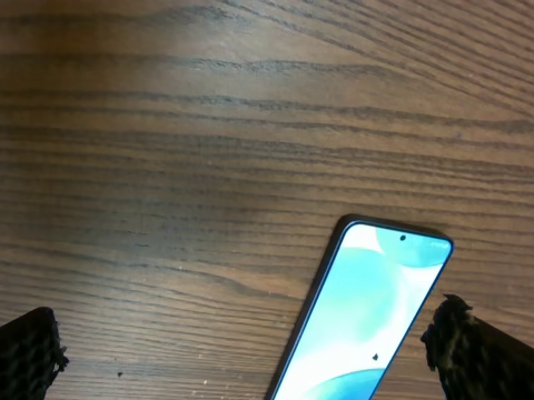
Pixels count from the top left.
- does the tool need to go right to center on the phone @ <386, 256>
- yes
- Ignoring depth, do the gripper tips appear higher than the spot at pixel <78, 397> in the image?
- Yes.
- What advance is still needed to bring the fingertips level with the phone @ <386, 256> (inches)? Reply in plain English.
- The remaining forward travel before the fingers are even with the phone @ <386, 256> is 3.9 in.
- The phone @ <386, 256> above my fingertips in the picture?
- Yes.
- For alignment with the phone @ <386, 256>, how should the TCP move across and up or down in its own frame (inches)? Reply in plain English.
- To line the gripper up with the phone @ <386, 256> in its own frame, it should move 3.4 in to the right and 1.8 in down.
